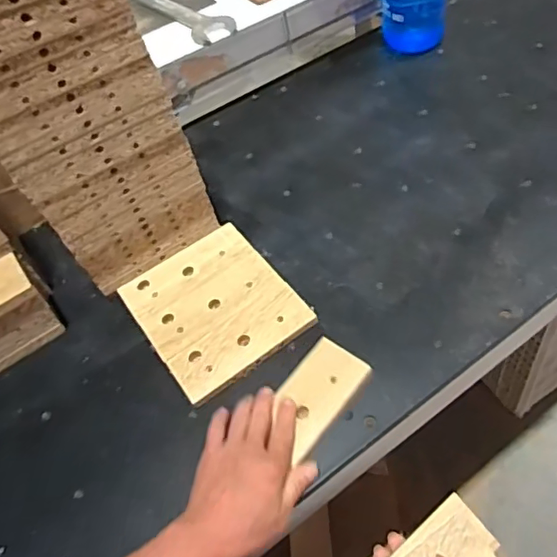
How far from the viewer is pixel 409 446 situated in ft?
4.242

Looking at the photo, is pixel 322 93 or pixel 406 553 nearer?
pixel 406 553

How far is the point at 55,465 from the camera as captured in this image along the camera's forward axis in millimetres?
604

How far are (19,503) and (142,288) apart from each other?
0.848 ft

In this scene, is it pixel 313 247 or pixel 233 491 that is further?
pixel 313 247

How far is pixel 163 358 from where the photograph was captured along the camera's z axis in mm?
639

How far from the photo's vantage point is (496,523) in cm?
125.9

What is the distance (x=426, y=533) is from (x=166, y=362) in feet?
1.075

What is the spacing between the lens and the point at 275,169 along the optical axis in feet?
2.599

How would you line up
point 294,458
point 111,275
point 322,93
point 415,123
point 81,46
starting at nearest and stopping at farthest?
point 81,46 → point 294,458 → point 111,275 → point 415,123 → point 322,93

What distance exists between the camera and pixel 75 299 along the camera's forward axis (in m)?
0.725

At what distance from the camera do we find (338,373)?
0.585m

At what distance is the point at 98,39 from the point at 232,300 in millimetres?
307

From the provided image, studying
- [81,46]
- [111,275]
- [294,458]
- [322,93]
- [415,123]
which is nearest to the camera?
[81,46]

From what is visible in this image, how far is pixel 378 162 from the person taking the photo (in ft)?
2.526

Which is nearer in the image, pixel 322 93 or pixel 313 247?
pixel 313 247

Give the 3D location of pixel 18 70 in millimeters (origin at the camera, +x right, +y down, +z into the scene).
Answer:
(-211, -172, 479)

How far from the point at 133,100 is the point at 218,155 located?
0.261 metres

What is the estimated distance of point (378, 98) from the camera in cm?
85.6

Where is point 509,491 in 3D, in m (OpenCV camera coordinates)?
(0.567, 0.523, 1.294)

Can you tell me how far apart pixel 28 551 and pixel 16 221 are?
0.436m

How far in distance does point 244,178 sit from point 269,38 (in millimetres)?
248

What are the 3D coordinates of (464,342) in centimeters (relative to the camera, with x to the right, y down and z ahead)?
(20.8, 7.1, 59.3)
